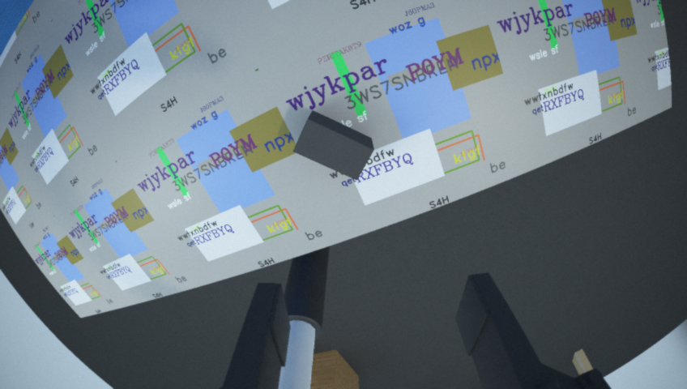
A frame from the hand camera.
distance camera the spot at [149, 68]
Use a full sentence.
From the viewpoint of this photo, the spot at [149, 68] is 36.0 cm away.
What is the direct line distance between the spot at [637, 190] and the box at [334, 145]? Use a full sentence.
The actual distance between the spot at [637, 190] and the box at [334, 145] is close to 219.2 cm.
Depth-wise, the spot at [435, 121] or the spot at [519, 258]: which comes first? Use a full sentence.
Looking at the spot at [435, 121] and the spot at [519, 258], what sits nearer the lens is the spot at [435, 121].
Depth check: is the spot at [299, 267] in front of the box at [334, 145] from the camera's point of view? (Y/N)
N.
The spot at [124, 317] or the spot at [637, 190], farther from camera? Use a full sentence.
Comparing the spot at [124, 317] with the spot at [637, 190], the object at greater depth is the spot at [124, 317].
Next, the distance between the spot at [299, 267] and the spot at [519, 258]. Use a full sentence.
Measured point to point, the spot at [299, 267] and the spot at [519, 258] are 148.9 cm apart.
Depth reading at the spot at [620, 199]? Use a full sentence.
Along the camera's viewing axis, the spot at [620, 199] is 141.1 cm out.
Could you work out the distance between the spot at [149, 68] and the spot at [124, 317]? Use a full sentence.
The segment joining the spot at [149, 68] and the spot at [124, 317] has a length of 257.4 cm.
